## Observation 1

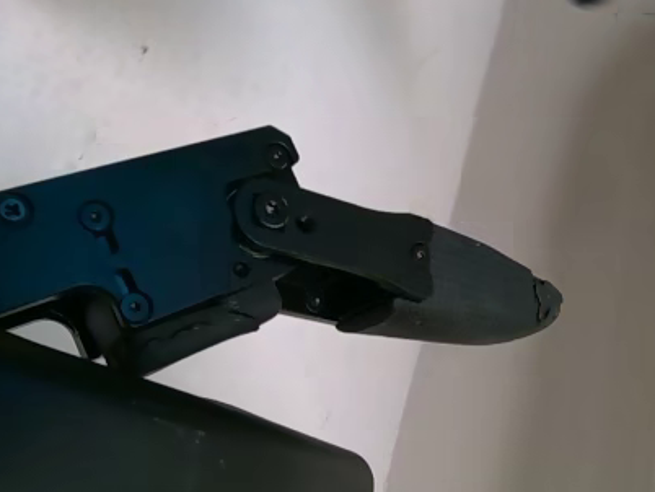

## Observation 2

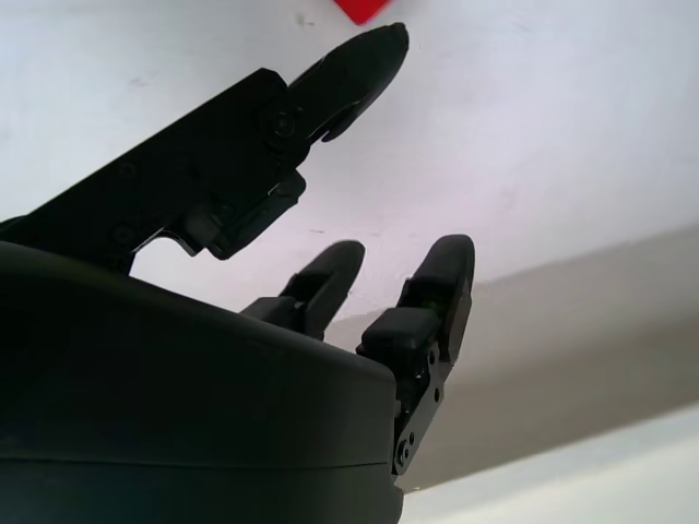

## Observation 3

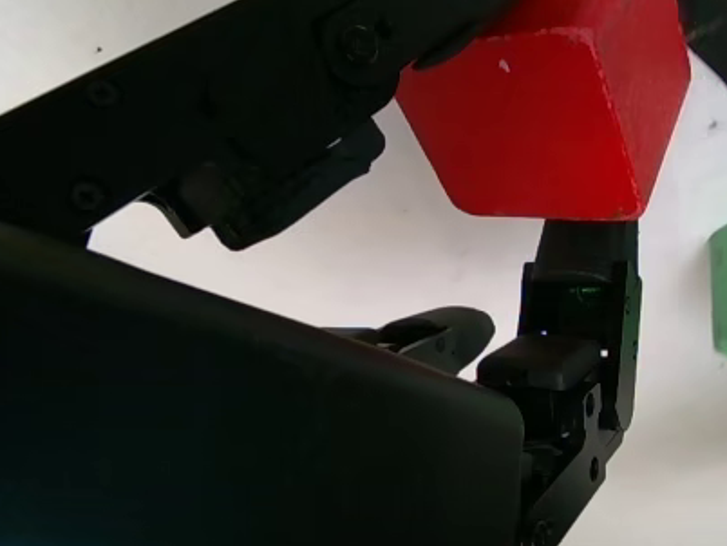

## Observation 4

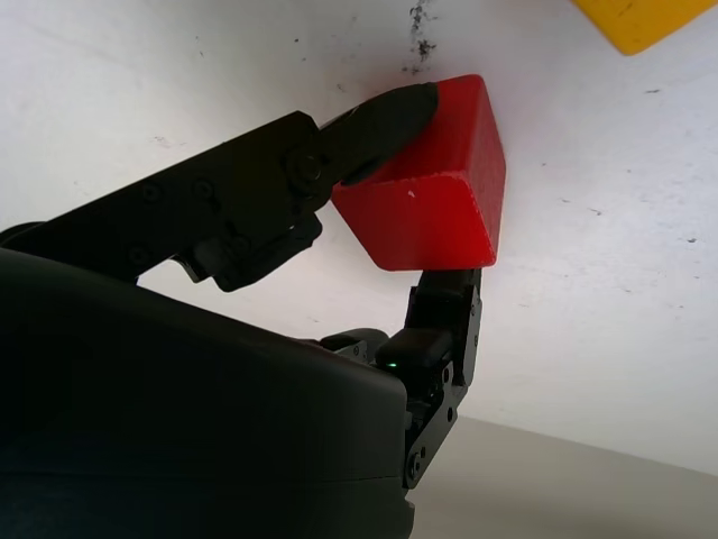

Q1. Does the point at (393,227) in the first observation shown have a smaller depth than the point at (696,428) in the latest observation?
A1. yes

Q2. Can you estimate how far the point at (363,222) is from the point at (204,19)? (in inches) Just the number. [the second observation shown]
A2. 10.0

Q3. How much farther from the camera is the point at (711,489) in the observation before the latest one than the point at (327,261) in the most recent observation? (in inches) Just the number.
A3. 6.3

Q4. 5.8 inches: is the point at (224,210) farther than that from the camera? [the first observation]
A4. no

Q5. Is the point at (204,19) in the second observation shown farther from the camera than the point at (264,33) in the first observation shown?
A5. no

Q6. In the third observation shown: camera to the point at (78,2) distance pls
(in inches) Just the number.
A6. 9.8

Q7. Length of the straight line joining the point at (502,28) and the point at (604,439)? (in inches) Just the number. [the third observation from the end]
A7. 20.8

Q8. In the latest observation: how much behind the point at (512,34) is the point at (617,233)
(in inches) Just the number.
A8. 3.0

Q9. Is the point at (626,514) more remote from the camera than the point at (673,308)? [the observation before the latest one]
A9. yes

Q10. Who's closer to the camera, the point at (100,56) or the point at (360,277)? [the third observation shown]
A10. point at (100,56)

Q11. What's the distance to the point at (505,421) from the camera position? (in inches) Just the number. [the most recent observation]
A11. 25.1

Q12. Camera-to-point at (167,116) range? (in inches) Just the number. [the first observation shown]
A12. 11.4

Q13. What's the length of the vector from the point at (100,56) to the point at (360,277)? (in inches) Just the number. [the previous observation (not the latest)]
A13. 5.8

